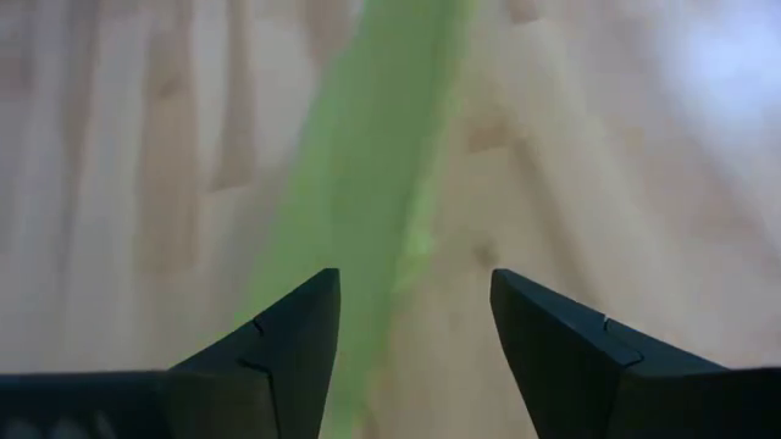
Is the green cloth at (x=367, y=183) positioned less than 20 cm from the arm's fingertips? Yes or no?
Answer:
Yes.
